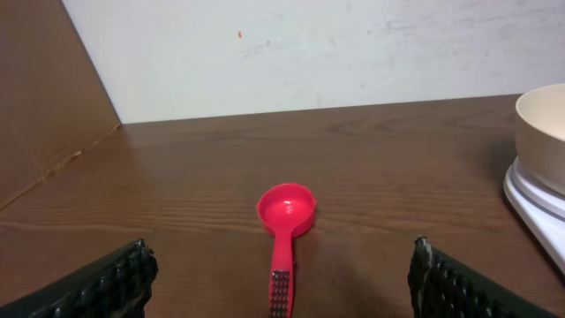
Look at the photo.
If the scale near 538,203 were nudged away from the picture's centre line, which way would it travel, right or left?
(A) left
(B) right
B
If you faced the camera, which of your ears, left or right, would be nearer to the scale near 538,203?
(A) right
(B) left
B
